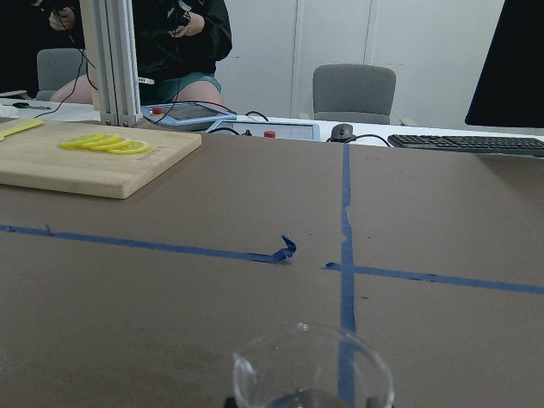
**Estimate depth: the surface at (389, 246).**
Maybe 36.2 centimetres.

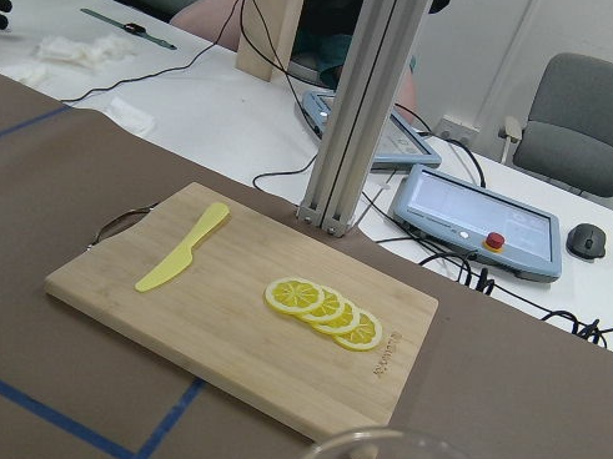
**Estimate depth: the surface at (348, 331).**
Maybe 55.7 centimetres.

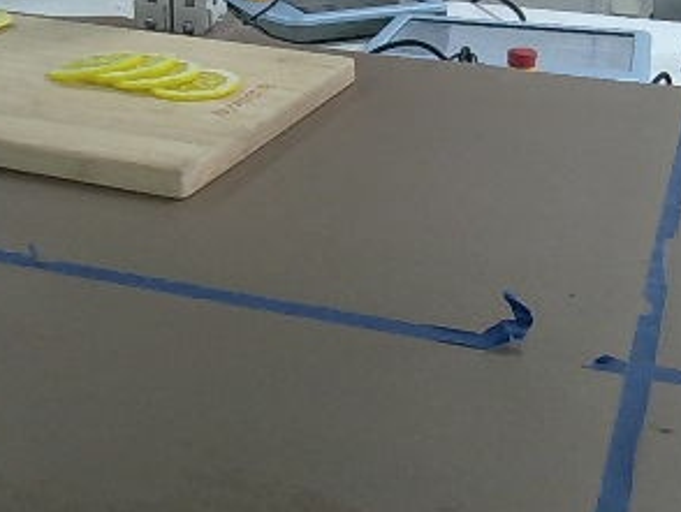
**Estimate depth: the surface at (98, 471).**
Maybe 35.5 centimetres.

